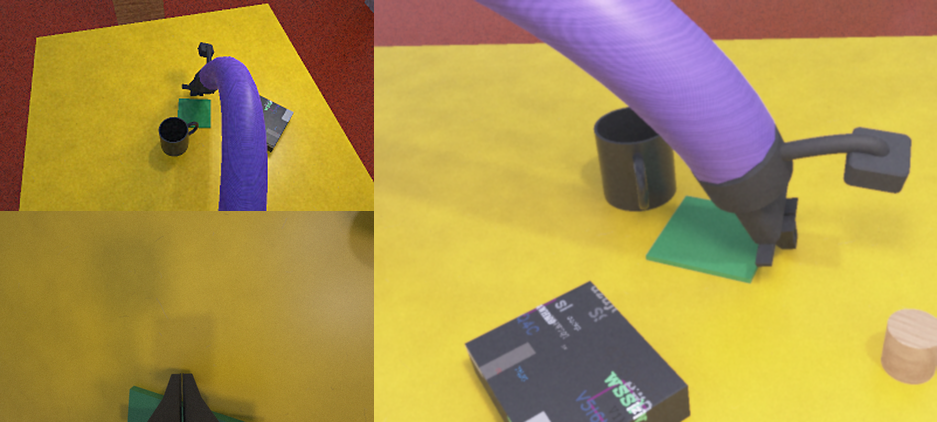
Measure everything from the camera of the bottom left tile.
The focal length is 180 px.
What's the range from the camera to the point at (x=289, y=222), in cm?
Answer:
approx. 9.6 cm
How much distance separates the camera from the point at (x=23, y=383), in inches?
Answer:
approx. 7.5 in
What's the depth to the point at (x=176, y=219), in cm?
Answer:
approx. 11.5 cm
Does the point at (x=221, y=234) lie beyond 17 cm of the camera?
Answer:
no
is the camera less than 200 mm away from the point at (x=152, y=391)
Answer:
yes
